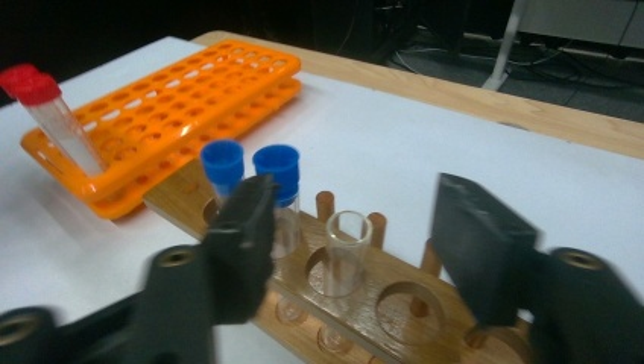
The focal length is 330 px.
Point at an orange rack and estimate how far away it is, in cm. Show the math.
Position in the image: (199, 102)
Edge pixels: (59, 181), (298, 67)
Size in the image = √((298 − 59)² + (181 − 67)²) = 265 px
Real size ≈ 23.2 cm
Depth = focal length × real size / size in the image = 330 × 23.2 / 265 = 28.9 cm
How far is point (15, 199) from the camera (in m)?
0.298
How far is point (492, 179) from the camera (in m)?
0.271
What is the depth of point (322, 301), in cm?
11.9
